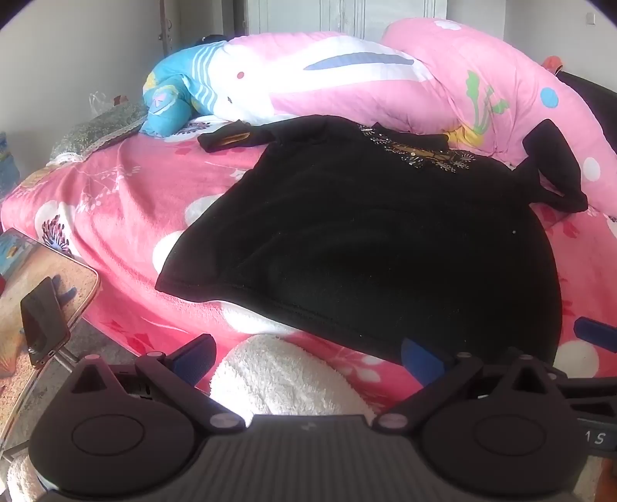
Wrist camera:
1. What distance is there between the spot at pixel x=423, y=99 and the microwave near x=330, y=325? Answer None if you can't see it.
None
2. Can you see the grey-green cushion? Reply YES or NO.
YES
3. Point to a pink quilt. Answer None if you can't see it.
x=443, y=85
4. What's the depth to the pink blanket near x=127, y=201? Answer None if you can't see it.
~37.3 centimetres
